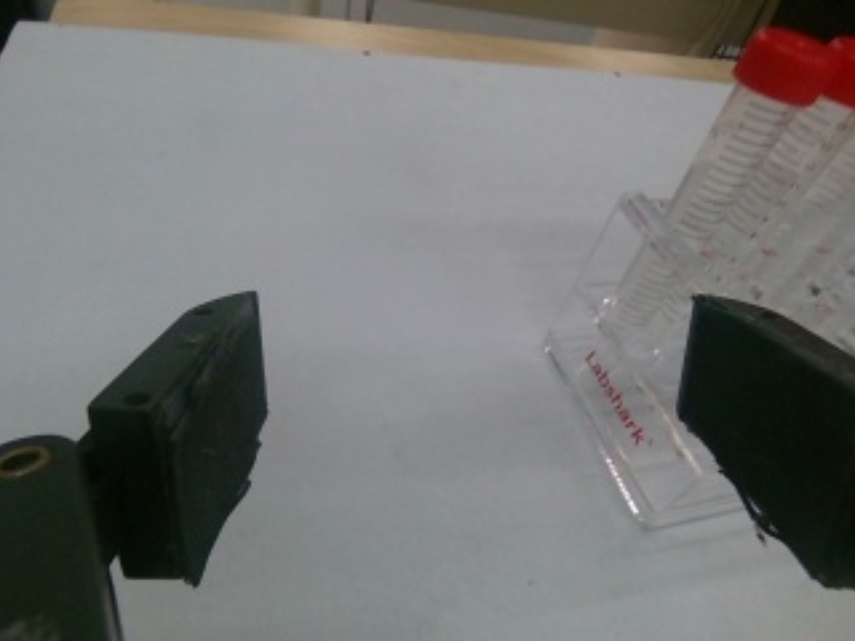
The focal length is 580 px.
Q1. How wide is the red cap @ column 786, row 65 where the fingers would close on it?
A1. 0.021 m

Q2. What distance is the red cap @ column 786, row 65 from the camera at?
A2. 0.136 m

